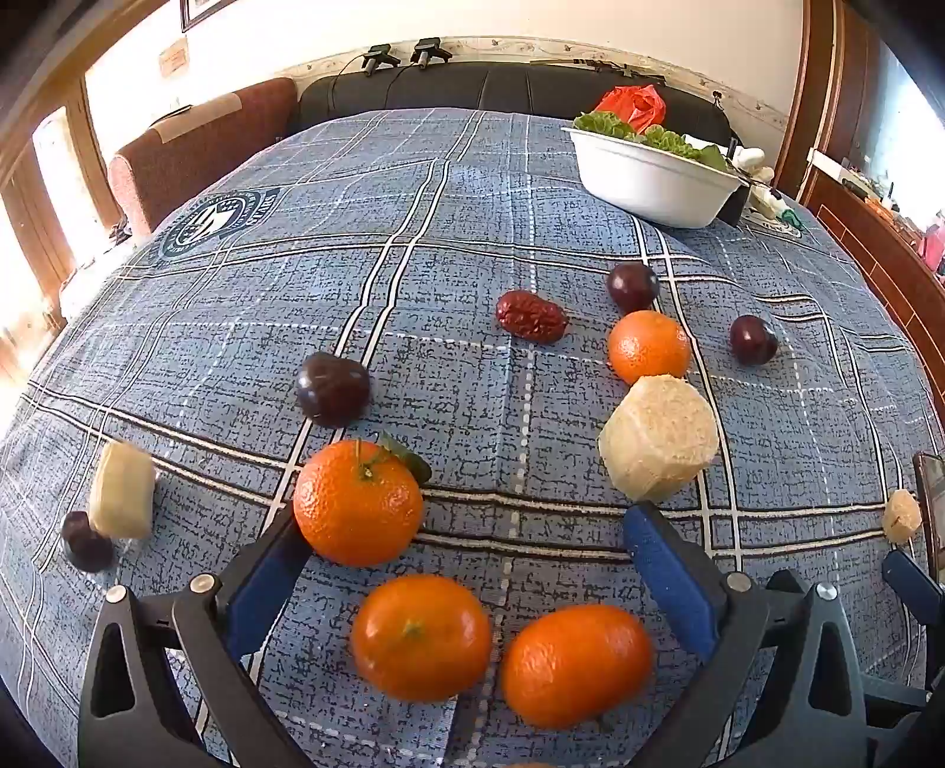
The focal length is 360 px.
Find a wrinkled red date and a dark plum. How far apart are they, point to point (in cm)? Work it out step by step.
Wrinkled red date: at (530, 316), depth ≈ 14.8 cm
Dark plum: at (332, 389), depth ≈ 12.4 cm
Offset in the image plane ≈ 8.0 cm
Depth offset = 14.8 - 12.4 = 2.4 cm
Total distance = √(offset in the image plane² + depth offset²) = √(8.0² + 2.4²) = 8.4 cm
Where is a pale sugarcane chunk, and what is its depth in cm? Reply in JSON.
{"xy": [659, 439], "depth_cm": 9.6}
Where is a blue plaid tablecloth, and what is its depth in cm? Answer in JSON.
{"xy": [473, 225], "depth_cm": 21.9}
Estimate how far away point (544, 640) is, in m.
0.07
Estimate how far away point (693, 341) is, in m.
0.16
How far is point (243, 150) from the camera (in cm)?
100.4
